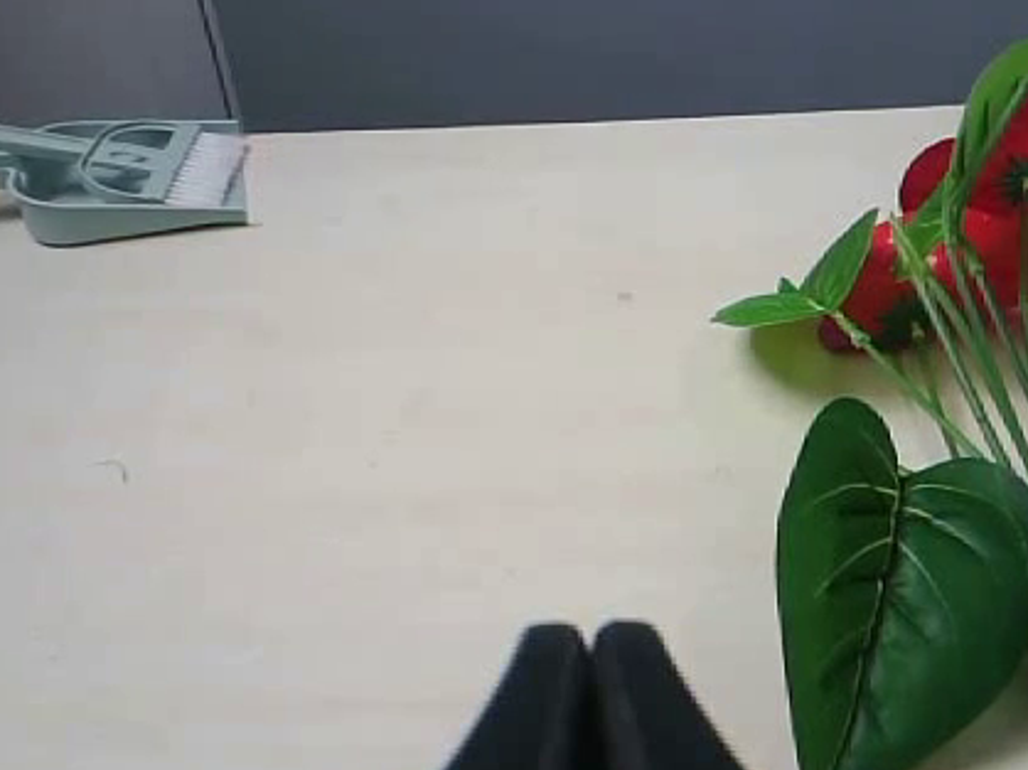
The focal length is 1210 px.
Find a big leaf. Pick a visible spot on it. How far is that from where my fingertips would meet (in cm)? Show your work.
Where the fingertips would meet: at (590, 715), depth: about 12.0 cm
Big leaf: at (898, 581), depth: about 31.4 cm
Forward = object depth - fingertip depth = 31.4 - 12.0 = 19.4 cm
Right of the fingertips: about 8.2 cm
Down from the fingertips: about 1.7 cm
Straight-line distance = sqrt(forward^2 + right^2 + down^2) = sqrt(19.4^2 + 8.2^2 + 1.7^2) = 21.1 cm
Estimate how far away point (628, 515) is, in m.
0.394
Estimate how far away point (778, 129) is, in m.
0.643
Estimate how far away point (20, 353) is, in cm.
49.4
